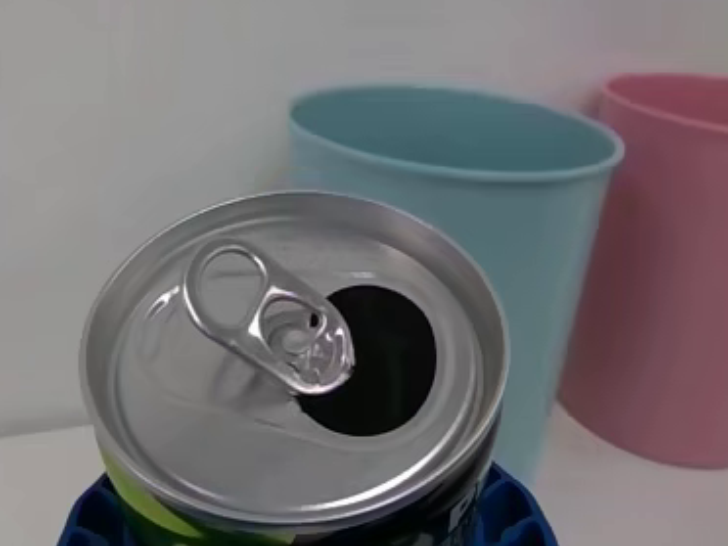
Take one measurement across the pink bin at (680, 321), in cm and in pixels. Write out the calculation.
Physical size ≈ 26.5 cm
Edge pixels: (665, 459), (716, 79)
Size in the image = √((716 - 665)² + (459 - 79)²) = 383 px
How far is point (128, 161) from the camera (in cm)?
44.2
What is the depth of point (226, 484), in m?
0.09
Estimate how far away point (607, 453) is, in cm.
50.0
